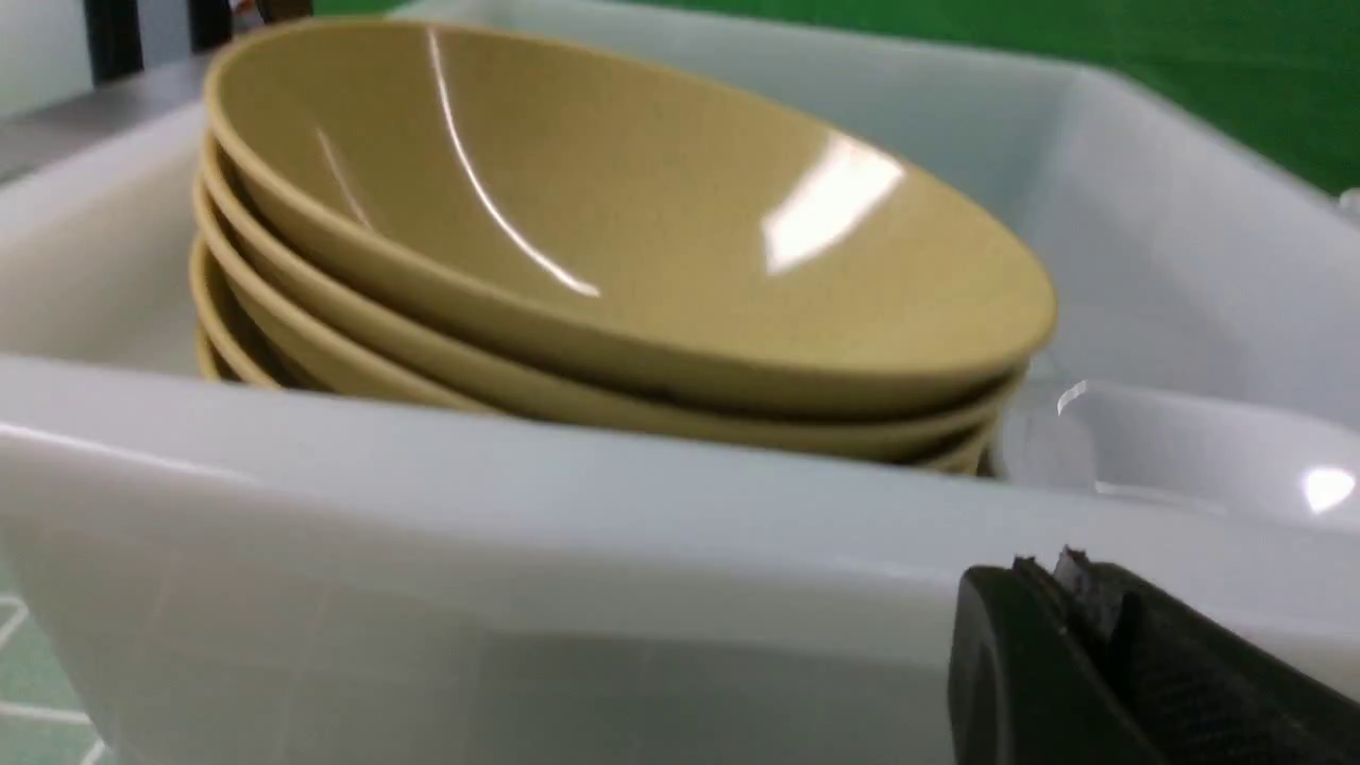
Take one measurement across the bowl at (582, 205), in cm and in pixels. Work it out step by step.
Real span ~ 19.3 cm
Edge pixels: (208, 110), (1044, 339)
Span in the image = sqrt((1044 - 208)**2 + (339 - 110)**2) = 867 px
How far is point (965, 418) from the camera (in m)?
0.203
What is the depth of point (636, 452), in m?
0.158
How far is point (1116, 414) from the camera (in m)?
0.306
